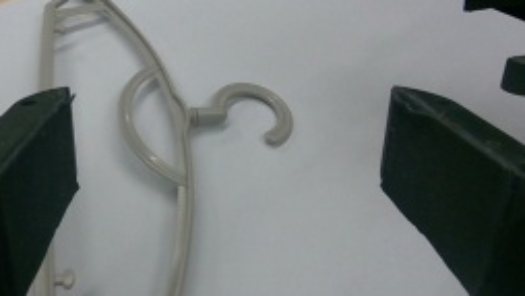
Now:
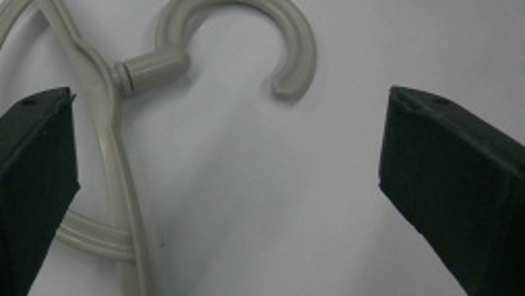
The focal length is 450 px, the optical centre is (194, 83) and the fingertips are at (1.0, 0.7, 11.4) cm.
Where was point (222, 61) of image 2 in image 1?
[242, 122]
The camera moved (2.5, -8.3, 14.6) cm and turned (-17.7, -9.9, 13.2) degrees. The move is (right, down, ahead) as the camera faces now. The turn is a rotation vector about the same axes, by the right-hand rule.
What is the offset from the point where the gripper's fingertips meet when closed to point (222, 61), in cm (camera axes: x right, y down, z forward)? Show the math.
Same point in image 1: (242, 122)
Lens distortion: small
Without the rotation = (242, 122) rotated by (17.7, 9.9, -13.2) degrees = (317, -41)
Parallax in y = -41 - 61 = -102 px
Pixels from centre = -41 - 83 = -124 px
Depth = (focal length * move down - pixels from centre * move ahead) / parallax = (450 * (-8.3) - (-124) * 14.6) / (-102) = (-3735 - (-1810.4)) / (-102) = -1924.6 / (-102) = 18.9 cm
Right of the camera = (x - centre x) * depth / focal length = (222 - 194) * 18.9 / 450 = 1.2 cm
Down from the camera = (y - centre y) * depth / focal length = (61 - 83) * 18.9 / 450 = -0.9 cm
Offset = (right, down, depth) - fingertips = (1.2, -0.9, 18.9) - (1.0, 0.7, 11.4) = (0.2, -1.6, 7.5) cm
Is that point where the fingertips would close? no
